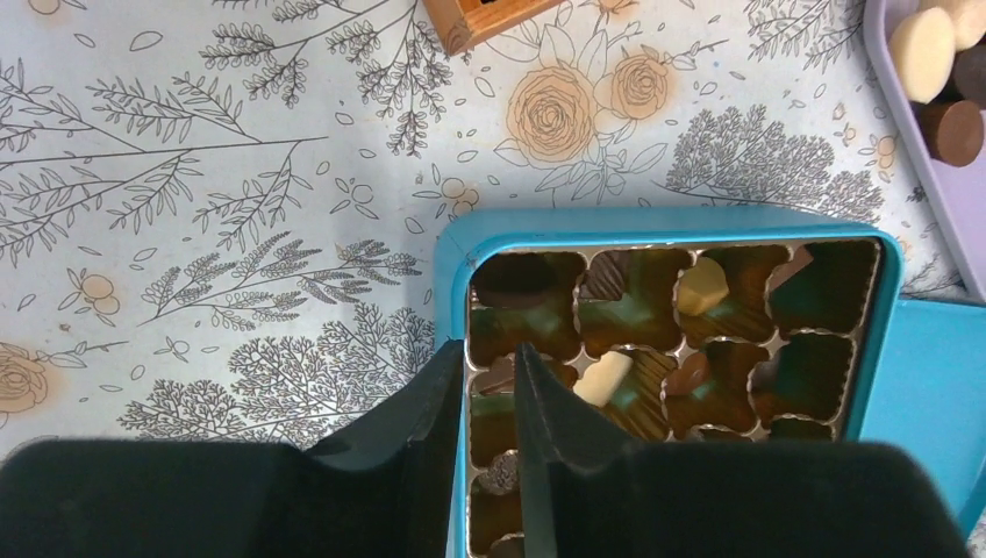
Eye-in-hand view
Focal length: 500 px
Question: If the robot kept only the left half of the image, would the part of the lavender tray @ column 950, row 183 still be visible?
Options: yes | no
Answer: no

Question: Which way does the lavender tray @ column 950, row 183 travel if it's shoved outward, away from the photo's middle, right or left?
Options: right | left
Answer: right

